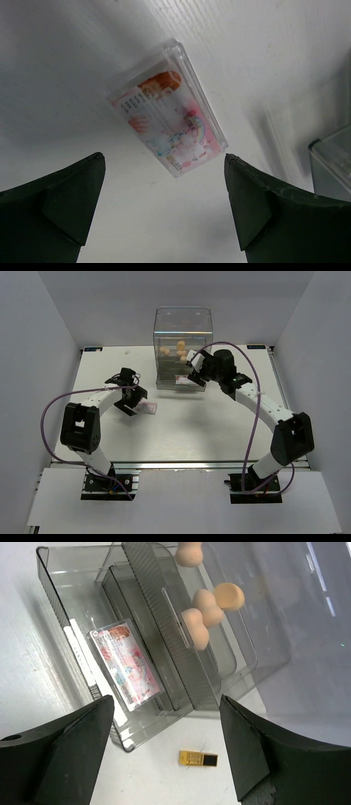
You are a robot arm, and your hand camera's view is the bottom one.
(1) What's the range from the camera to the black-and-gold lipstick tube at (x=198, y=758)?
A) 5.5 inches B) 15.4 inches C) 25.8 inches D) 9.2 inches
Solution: B) 15.4 inches
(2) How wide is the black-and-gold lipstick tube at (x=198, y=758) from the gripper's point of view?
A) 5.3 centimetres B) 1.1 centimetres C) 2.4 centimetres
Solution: C) 2.4 centimetres
